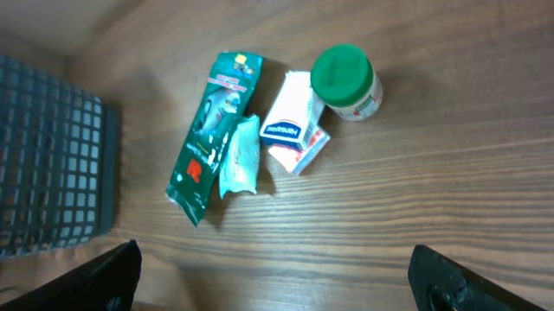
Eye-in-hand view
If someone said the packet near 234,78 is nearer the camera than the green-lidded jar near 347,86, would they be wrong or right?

wrong

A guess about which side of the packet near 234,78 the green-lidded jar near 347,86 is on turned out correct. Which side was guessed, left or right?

right

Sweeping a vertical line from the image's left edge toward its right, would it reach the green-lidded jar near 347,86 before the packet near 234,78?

no

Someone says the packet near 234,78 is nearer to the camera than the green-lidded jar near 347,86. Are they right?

no

